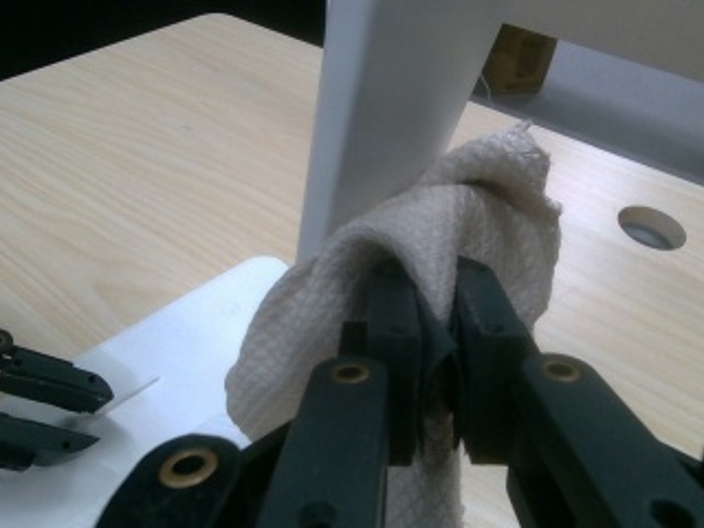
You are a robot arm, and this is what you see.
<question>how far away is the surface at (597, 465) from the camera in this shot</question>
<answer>~4.9 cm.</answer>
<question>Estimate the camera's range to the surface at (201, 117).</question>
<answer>~42.8 cm.</answer>
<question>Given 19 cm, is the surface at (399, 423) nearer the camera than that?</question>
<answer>Yep.</answer>
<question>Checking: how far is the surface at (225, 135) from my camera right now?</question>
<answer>~41.1 cm.</answer>
